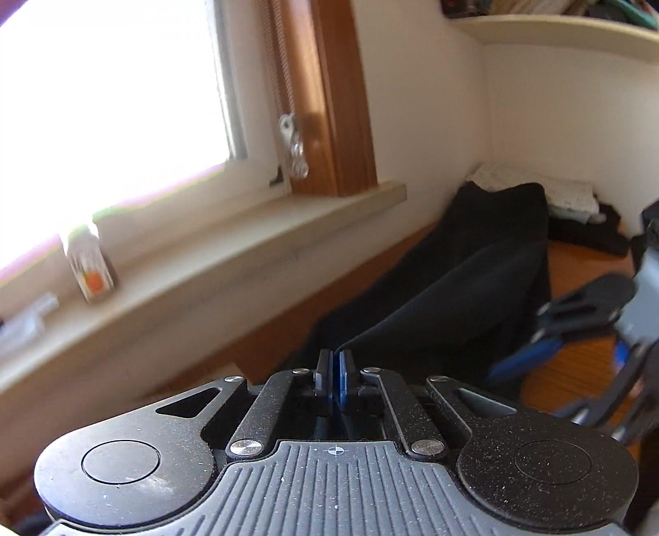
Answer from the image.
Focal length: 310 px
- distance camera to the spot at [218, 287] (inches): 11
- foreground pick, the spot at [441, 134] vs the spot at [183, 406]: spot at [183, 406]
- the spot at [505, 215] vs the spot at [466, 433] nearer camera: spot at [466, 433]
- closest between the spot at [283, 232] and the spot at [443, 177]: spot at [283, 232]
